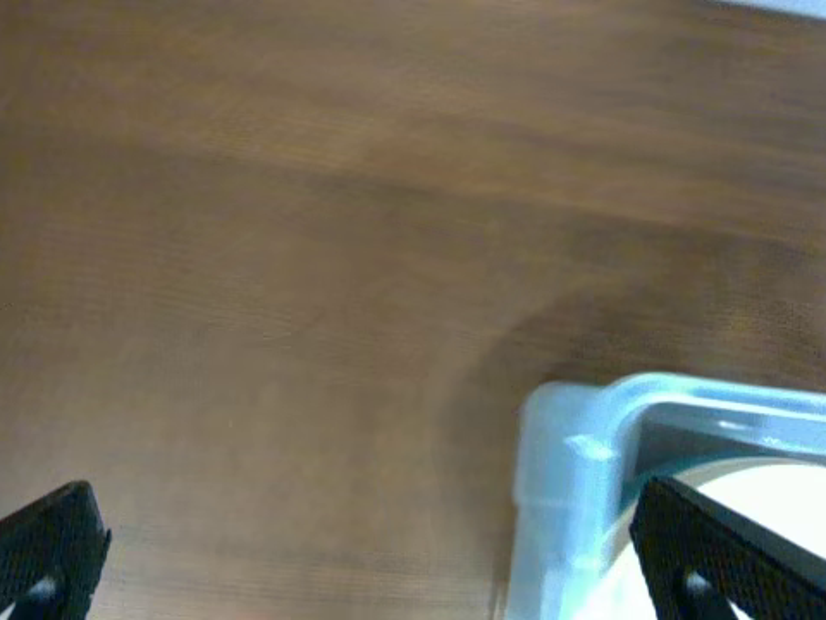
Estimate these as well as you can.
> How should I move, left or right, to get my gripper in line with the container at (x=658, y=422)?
Right.
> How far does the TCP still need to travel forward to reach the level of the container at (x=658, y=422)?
Around 20.8 cm.
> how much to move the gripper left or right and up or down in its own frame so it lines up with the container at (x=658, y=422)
Right: 17.5 cm, then down: 14.0 cm.
